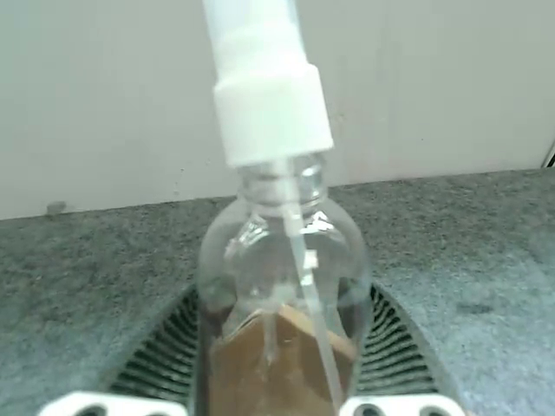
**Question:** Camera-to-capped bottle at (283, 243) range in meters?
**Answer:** ~0.090m

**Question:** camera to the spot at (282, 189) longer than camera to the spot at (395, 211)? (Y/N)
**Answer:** N

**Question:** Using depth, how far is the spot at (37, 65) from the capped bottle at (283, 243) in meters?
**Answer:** ~0.200m

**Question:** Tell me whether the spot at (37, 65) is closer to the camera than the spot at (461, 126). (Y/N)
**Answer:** Y

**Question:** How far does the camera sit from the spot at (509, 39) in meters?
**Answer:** ~0.272m

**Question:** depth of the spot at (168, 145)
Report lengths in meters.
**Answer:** ~0.253m

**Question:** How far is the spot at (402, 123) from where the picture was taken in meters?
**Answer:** ~0.288m

